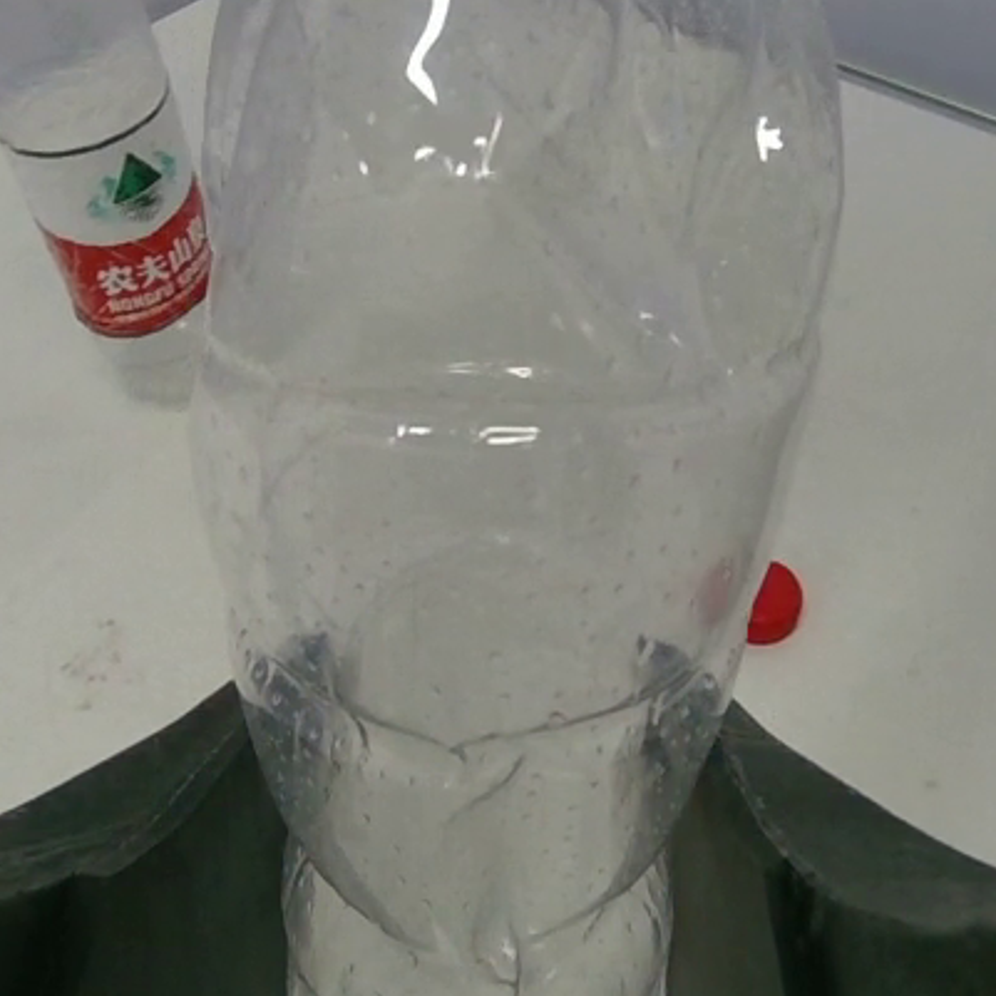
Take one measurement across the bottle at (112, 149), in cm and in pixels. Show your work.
True size: about 5.9 cm
Opposite edges: (20, 184), (181, 125)
Size in pixels = sqrt((181 - 20)^2 + (184 - 125)^2) = 171 px
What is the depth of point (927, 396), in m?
0.464
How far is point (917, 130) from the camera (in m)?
0.588
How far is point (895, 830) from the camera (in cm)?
8.6
